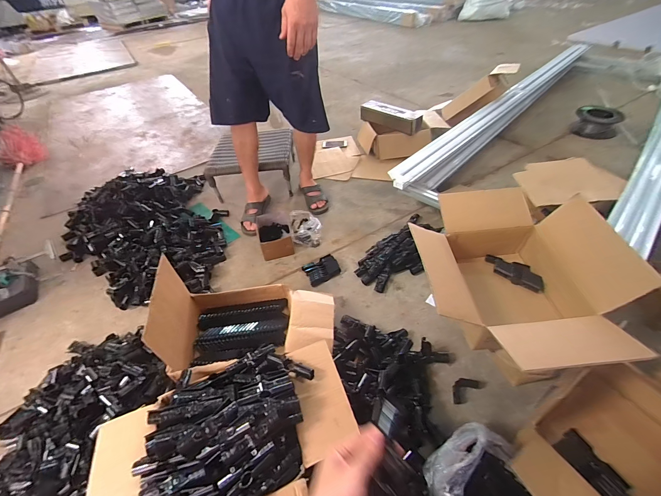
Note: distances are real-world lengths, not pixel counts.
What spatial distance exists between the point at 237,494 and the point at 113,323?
2.670 ft

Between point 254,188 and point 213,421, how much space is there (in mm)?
987

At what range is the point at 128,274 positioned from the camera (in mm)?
1172

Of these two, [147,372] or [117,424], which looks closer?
[117,424]

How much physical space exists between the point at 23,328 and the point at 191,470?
97.4 cm

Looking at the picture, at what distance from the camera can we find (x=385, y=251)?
1.186 m

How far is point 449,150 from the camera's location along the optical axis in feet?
4.480

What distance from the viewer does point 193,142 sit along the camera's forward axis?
2097mm

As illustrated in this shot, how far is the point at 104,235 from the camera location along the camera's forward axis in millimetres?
1341

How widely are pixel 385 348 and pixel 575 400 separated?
511 millimetres

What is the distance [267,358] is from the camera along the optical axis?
79.5 centimetres

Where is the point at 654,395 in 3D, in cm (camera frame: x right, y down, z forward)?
(79.0, 36.0, 74.4)

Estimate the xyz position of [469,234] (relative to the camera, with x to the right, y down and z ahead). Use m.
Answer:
(0.541, -0.052, 1.189)

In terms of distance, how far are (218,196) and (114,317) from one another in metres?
0.728

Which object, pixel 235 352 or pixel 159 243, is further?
pixel 159 243

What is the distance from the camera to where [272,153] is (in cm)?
154.2

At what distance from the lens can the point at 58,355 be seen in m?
1.007

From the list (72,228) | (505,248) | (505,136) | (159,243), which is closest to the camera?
(505,248)

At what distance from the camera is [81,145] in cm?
221.9

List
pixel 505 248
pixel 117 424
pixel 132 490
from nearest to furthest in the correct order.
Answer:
pixel 132 490 < pixel 117 424 < pixel 505 248

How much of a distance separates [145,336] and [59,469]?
1.327 feet

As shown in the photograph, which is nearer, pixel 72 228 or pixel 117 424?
pixel 117 424

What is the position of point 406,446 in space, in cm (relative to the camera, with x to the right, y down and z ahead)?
(17.4, 45.2, 69.5)
